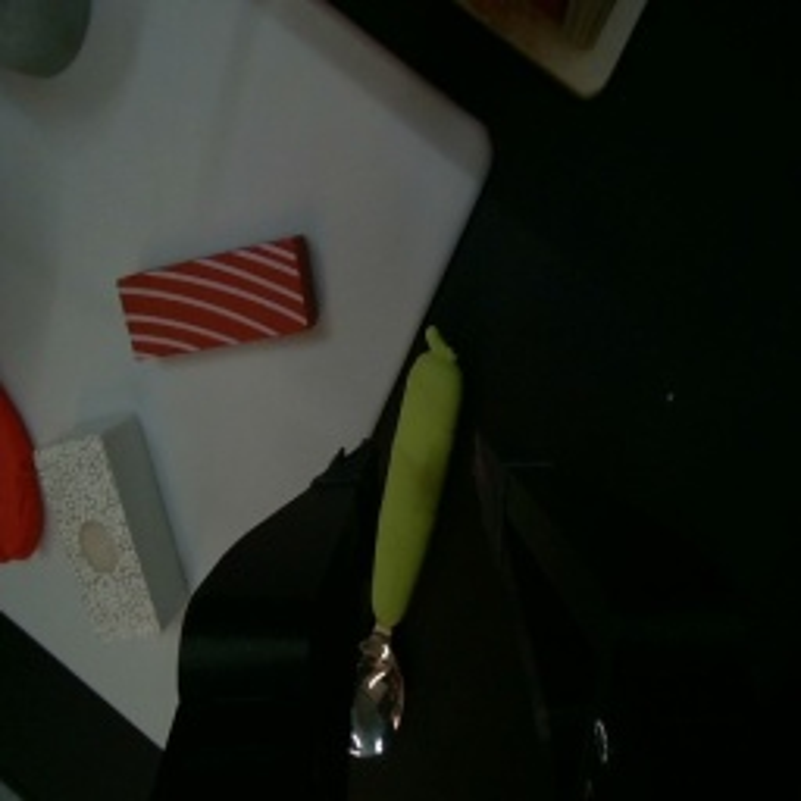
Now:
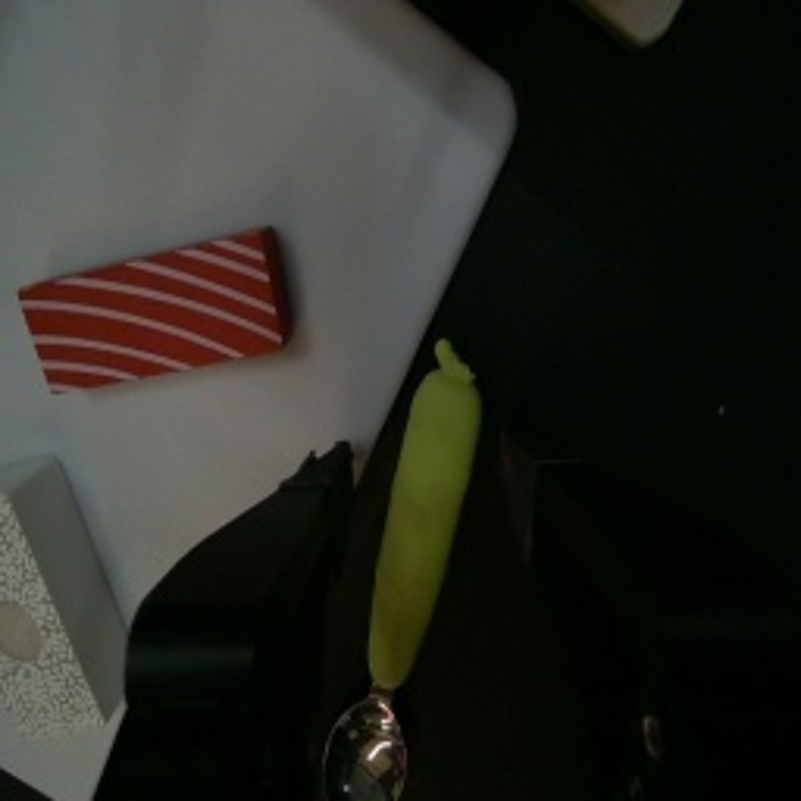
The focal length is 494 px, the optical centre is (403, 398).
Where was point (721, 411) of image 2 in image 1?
[670, 397]
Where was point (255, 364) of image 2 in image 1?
[287, 344]
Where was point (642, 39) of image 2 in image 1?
[585, 93]
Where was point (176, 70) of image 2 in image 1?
[237, 118]
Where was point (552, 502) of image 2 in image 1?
on the gripper
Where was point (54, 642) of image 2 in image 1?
[127, 558]
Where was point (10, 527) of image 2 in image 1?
[101, 461]
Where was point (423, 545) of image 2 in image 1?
[415, 496]
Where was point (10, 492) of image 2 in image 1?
[101, 434]
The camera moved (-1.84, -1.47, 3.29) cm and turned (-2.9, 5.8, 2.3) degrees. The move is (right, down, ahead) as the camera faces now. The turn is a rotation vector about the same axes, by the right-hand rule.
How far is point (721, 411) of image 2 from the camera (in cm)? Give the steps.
Match in image 1: (670, 397)
Lens distortion: small
Without the rotation = (670, 397) rotated by (2.9, -5.8, -2.3) degrees = (608, 363)
Shift in x = 608 − 721 = -113 px
Pixels from centre = 608 − 403 = 205 px
Depth = (focal length × move right − pixels from centre × move ahead) ÷ shift = (494 × (-1.84) − 205 × 3.29) ÷ (-113) = (-908.96 − 674.45) ÷ (-113) = -1583.41 ÷ (-113) = 14.0 cm
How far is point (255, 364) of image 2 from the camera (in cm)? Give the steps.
Match in image 1: (287, 344)
Lens distortion: small, but non-square pixels can throw off triangulation
Depth by eye ≈ 14.5 cm
